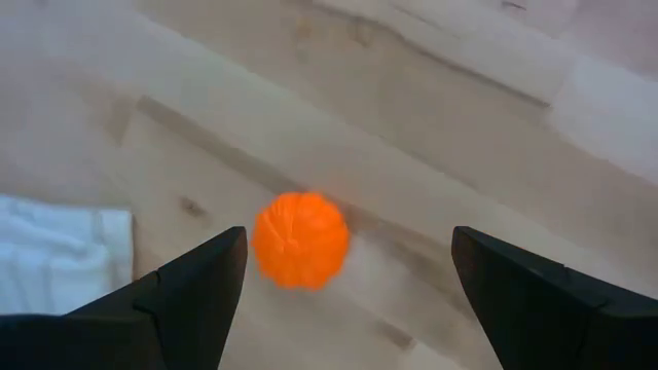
How big a vertical shift, in the gripper's frame, aims the gripper at the orange toy fruit at (300, 241), in cm? A rough figure will do.
down 3
Does the orange toy fruit at (300, 241) lie on the left-hand or right-hand side of the gripper?
left
Depth of the orange toy fruit at (300, 241) from the viewer, in cm? A rough figure will do. Leave out the unit.
16
